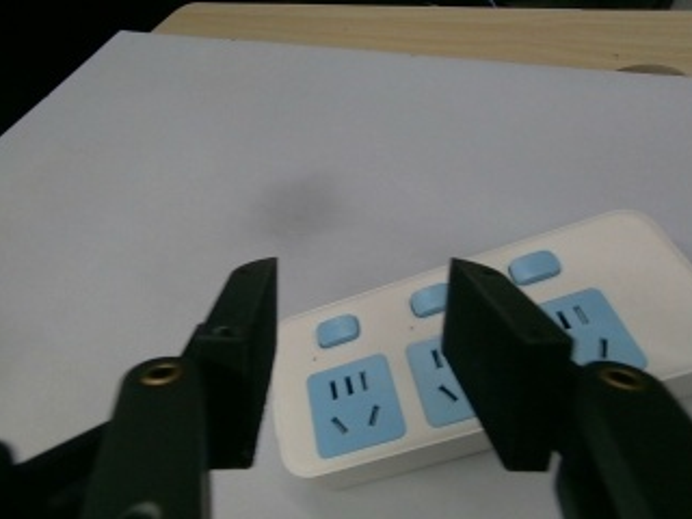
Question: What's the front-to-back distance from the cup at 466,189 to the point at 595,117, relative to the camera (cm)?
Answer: No cup in this image

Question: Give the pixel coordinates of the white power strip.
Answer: 431,375

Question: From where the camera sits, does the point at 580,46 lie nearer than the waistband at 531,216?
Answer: Not visible

